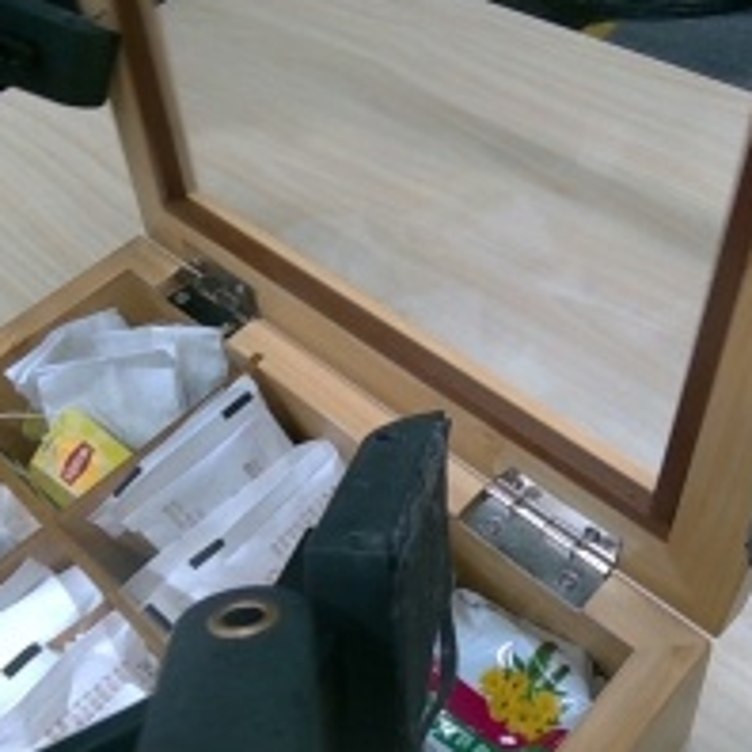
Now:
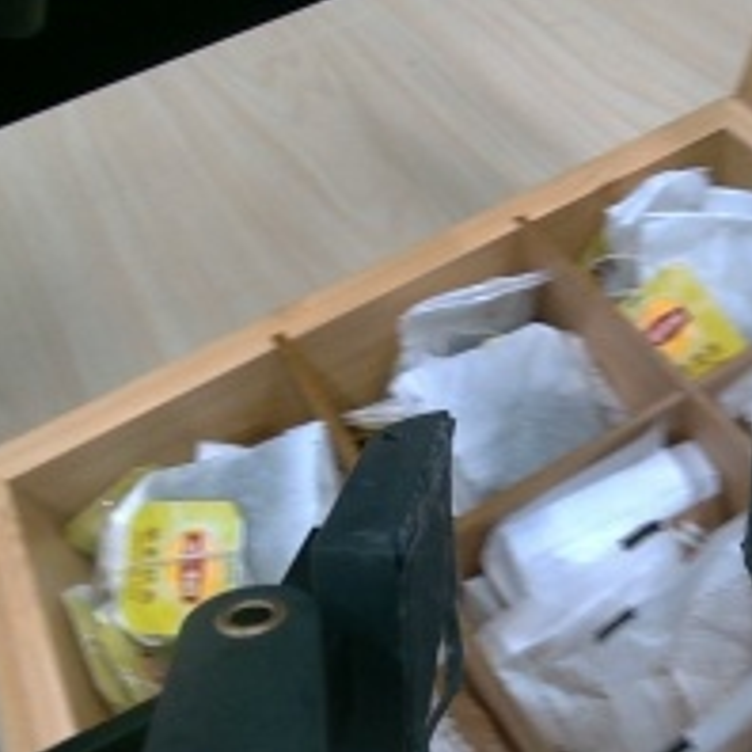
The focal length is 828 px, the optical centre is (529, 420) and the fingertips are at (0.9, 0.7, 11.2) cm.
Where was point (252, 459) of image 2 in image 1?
out of view
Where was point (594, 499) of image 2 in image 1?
out of view
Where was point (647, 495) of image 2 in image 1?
[34, 621]
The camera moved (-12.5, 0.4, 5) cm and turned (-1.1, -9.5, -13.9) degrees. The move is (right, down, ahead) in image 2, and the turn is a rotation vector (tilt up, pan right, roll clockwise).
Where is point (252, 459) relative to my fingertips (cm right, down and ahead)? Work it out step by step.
Match in image 1: out of view, so can't triangulate
Depth ≈ 18.2 cm
Right of the camera = (x - centre x) · depth / focal length = (252 - 529) · 18.2 / 828 = -6.1 cm
Down from the camera = (y - centre y) · depth / focal length = (459 - 420) · 18.2 / 828 = 0.9 cm
From the fingertips = (right, down, depth) - fingertips = (-6.1, 0.9, 18.2) - (0.9, 0.7, 11.2) = (-7.0, 0.2, 7.0) cm
Between the fingers? no
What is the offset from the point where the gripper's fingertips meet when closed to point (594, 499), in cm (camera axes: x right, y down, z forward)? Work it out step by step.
Match in image 1: out of view, so can't triangulate
Depth ≈ 17.8 cm
Right of the camera = (x - centre x) · depth / focal length = (594 - 529) · 17.8 / 828 = 1.4 cm
Down from the camera = (y - centre y) · depth / focal length = (499 - 420) · 17.8 / 828 = 1.7 cm
From the fingertips = (right, down, depth) - fingertips = (1.4, 1.7, 17.8) - (0.9, 0.7, 11.2) = (0.5, 1.0, 6.6) cm
Between the fingers? no
